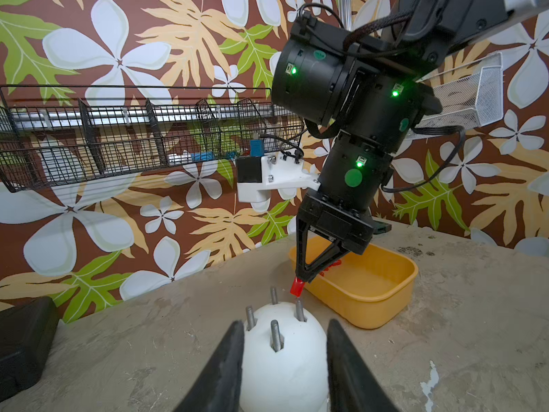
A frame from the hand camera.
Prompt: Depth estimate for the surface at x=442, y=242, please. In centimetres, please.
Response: 58.8 centimetres

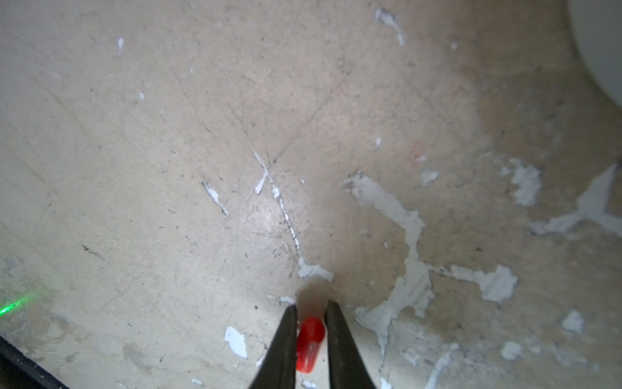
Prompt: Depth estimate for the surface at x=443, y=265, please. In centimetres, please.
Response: 8.2 centimetres

